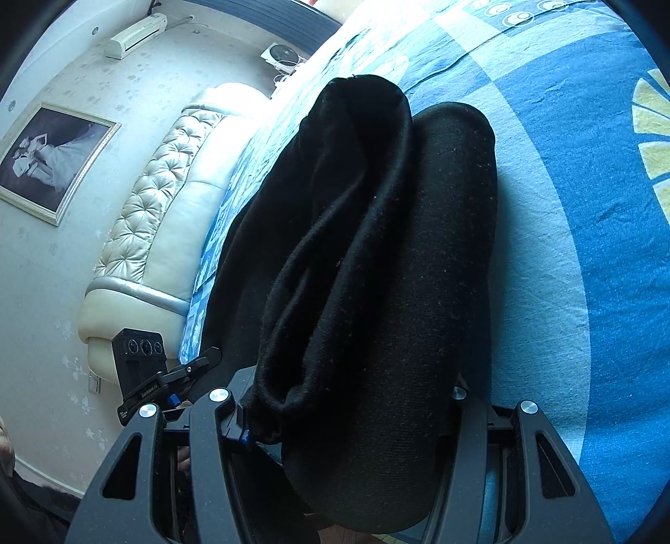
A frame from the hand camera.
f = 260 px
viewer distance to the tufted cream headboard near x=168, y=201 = 1056 millimeters.
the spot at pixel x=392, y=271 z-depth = 73 millimeters.
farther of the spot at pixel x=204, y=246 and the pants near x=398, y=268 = The spot at pixel x=204, y=246.
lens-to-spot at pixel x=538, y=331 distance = 67 millimeters.
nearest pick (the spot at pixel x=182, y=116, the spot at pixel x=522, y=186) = The spot at pixel x=522, y=186.
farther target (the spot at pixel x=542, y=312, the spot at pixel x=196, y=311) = The spot at pixel x=196, y=311.
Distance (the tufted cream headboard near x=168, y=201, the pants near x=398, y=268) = 1381 millimeters.
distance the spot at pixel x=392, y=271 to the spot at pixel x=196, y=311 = 868 millimeters.
